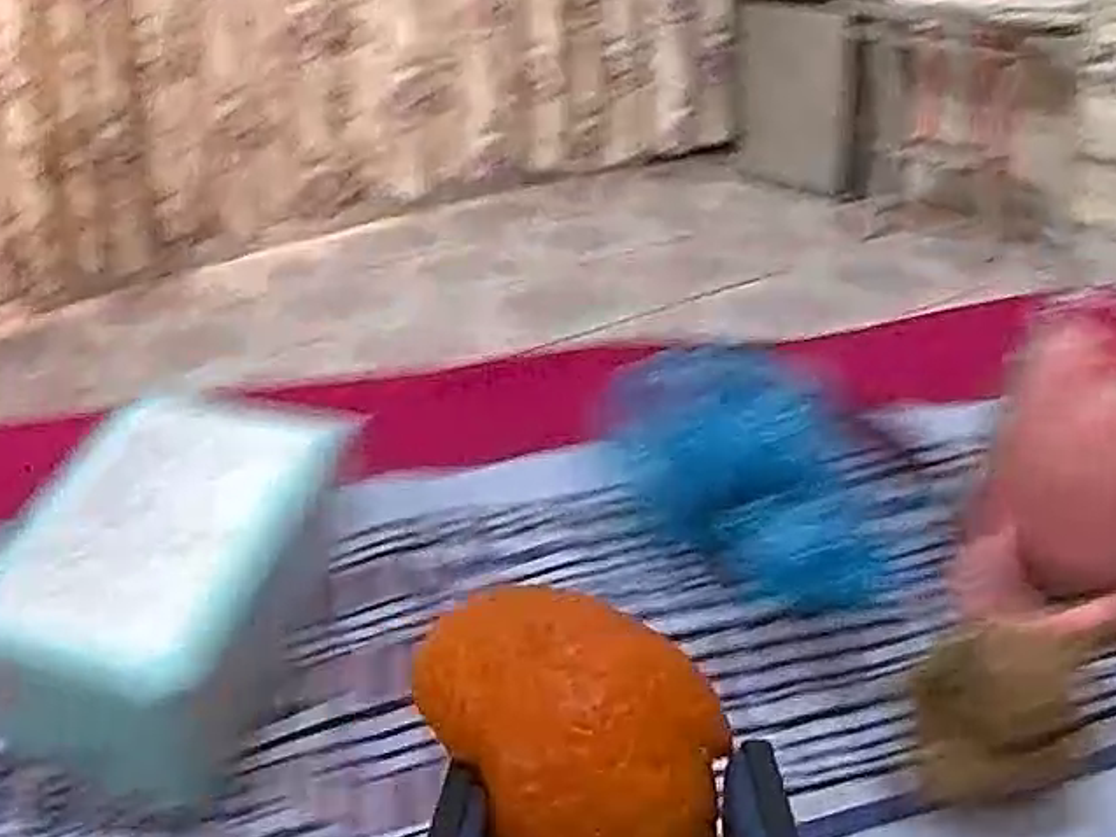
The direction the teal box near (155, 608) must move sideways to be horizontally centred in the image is right.
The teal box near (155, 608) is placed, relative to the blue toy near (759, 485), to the left in this shot.
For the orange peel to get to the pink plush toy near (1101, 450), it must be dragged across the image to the right.
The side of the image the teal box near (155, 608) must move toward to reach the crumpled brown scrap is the right.
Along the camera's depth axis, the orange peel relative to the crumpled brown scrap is closer.
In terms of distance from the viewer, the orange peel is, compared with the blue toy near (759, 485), closer.
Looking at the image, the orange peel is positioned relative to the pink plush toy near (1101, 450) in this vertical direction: down.
